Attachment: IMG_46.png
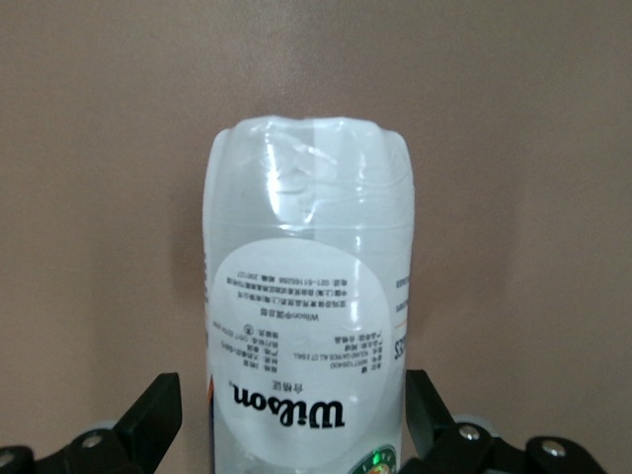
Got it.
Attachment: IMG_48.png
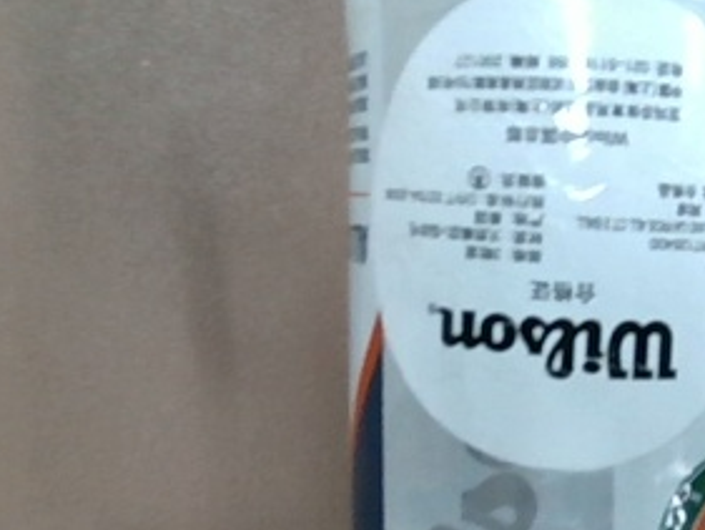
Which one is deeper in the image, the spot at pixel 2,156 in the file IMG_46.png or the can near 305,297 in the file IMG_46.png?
Of the can near 305,297 in the file IMG_46.png and the spot at pixel 2,156 in the file IMG_46.png, the one sitting further away is the spot at pixel 2,156 in the file IMG_46.png.
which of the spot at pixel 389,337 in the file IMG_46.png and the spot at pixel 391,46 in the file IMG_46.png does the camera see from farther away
Given the spot at pixel 389,337 in the file IMG_46.png and the spot at pixel 391,46 in the file IMG_46.png, the farther one from the lens is the spot at pixel 391,46 in the file IMG_46.png.
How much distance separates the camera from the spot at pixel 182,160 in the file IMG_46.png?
The spot at pixel 182,160 in the file IMG_46.png sits 17.7 cm from the camera.
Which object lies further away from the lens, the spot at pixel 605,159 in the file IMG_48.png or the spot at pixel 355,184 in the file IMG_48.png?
Looking at the spot at pixel 605,159 in the file IMG_48.png and the spot at pixel 355,184 in the file IMG_48.png, the one further back is the spot at pixel 355,184 in the file IMG_48.png.
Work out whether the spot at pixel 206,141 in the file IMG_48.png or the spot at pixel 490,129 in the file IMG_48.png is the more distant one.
Checking the spot at pixel 206,141 in the file IMG_48.png against the spot at pixel 490,129 in the file IMG_48.png, the farther from the camera turns out to be the spot at pixel 206,141 in the file IMG_48.png.
